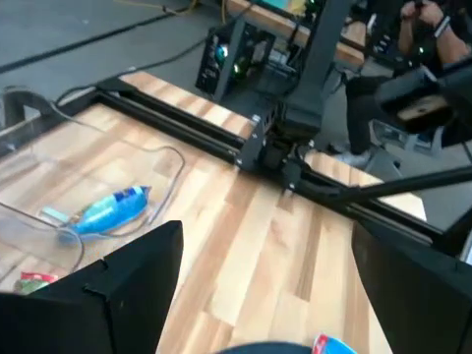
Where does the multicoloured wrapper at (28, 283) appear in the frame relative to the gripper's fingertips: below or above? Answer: The multicoloured wrapper at (28, 283) appears below the gripper's fingertips in the frame.
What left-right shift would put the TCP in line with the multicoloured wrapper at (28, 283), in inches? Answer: That's 9.1 inches left.
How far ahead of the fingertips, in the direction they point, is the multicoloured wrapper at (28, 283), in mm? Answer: 171 millimetres forward.
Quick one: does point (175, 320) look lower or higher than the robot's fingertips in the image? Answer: In the image, point (175, 320) appears lower than the robot's fingertips.
